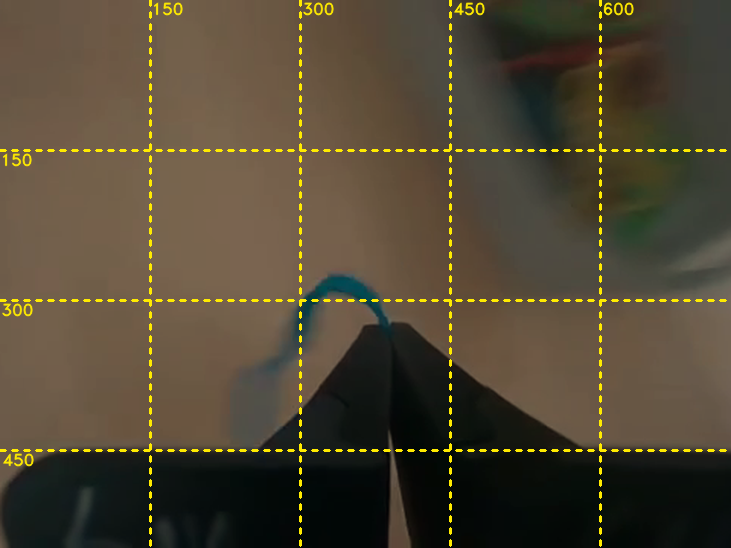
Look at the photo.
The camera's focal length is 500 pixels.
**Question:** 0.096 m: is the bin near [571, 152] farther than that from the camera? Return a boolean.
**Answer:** True

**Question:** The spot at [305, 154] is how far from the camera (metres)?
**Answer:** Depth: 0.230 m.

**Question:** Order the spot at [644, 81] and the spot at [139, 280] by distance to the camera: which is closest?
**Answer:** The spot at [139, 280].

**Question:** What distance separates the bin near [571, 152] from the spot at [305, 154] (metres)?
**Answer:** Somewhere around 0.119 m.

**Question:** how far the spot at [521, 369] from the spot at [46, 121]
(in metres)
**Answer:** 0.244 m or so.

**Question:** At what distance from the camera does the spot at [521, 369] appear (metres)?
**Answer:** 0.248 m.

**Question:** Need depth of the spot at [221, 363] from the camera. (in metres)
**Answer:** Roughly 0.206 m from the viewpoint.

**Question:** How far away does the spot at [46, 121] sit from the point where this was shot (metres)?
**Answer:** Somewhere near 0.198 m.

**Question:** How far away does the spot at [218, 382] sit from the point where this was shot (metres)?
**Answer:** Its depth is about 0.205 m.

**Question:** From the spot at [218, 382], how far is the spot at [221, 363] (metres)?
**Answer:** Close to 0.008 m.

